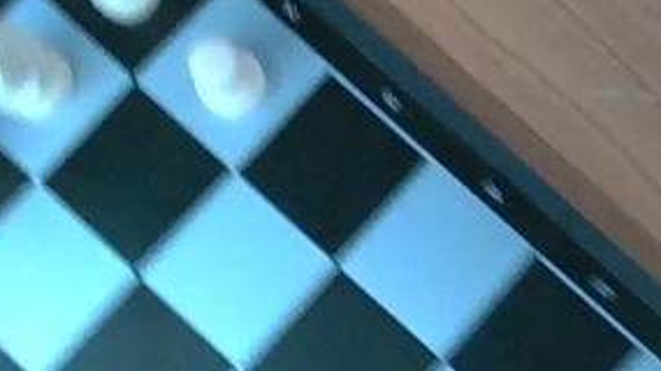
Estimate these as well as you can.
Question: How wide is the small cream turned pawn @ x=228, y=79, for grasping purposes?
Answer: 19 mm.

